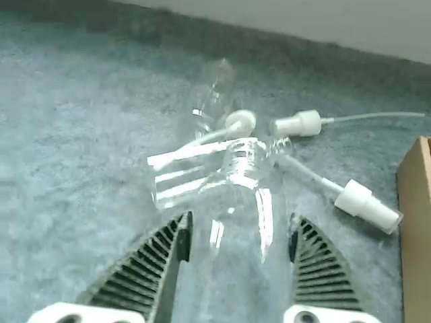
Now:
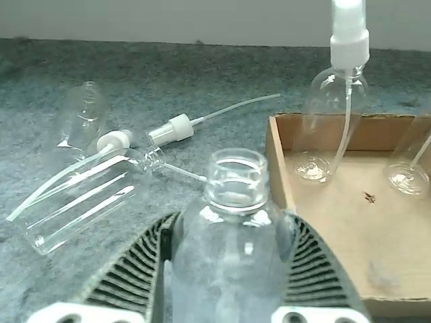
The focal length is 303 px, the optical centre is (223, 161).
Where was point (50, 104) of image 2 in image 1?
[181, 72]
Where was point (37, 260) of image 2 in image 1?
[150, 212]
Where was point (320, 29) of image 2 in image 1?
out of view
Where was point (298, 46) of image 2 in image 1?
out of view
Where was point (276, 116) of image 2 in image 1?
[428, 138]
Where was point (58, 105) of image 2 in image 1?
[188, 74]
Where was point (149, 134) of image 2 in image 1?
[275, 122]
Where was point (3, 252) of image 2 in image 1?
[121, 194]
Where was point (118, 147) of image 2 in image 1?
[246, 127]
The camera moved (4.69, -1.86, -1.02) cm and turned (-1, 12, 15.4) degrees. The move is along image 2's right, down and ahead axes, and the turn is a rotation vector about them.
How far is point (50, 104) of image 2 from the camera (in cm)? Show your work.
Same point in image 1: (181, 72)
Lens distortion: small
Corrected for the turn = (181, 72) rotated by (1, -12, -15.4) degrees = (89, 85)
Parallax in x = 89 - 50 = 39 px
Pixels from centre = 89 - 223 = -134 px
Depth = (focal length * move right - pixels from centre * move ahead) / parallax = (303 * 4.69 - (-134) * (-1.02)) / 39 = (1421.07 - 136.68) / 39 = 1284.39 / 39 = 32.9 cm
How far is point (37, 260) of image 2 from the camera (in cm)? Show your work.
Same point in image 1: (150, 212)
Lens distortion: small
Corrected for the turn = (150, 212) rotated by (1, -12, -15.4) degrees = (97, 238)
Parallax in x = 97 - 37 = 60 px
Pixels from centre = 97 - 223 = -126 px
Depth = (focal length * move right - pixels from centre * move ahead) / parallax = (303 * 4.69 - (-126) * (-1.02)) / 60 = (1421.07 - 128.52) / 60 = 1292.55 / 60 = 21.5 cm
